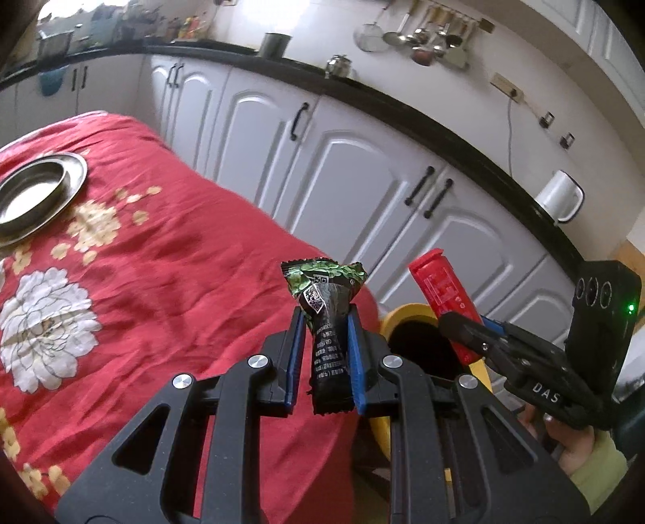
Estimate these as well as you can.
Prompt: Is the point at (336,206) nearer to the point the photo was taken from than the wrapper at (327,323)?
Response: No.

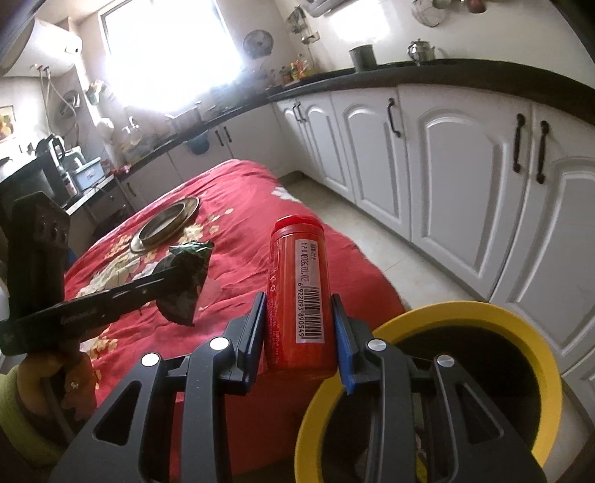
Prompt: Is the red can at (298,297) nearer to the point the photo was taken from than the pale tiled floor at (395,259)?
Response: Yes.

